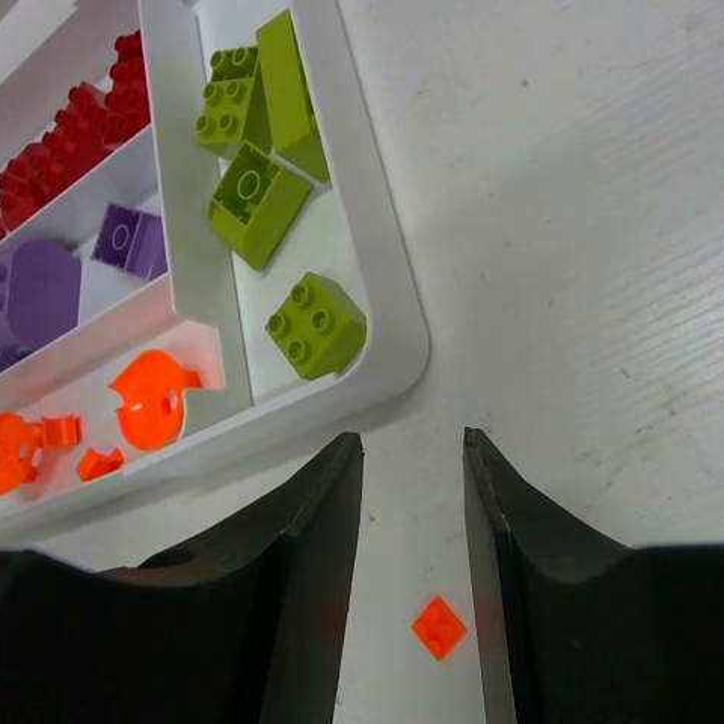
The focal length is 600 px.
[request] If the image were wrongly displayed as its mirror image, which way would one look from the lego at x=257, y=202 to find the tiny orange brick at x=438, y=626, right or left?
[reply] left
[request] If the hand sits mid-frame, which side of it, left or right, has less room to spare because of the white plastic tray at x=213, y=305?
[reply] left
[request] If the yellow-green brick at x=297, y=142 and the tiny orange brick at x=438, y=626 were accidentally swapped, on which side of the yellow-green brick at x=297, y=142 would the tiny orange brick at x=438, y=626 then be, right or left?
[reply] left
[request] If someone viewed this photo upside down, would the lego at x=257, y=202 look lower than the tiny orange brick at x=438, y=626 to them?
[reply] yes
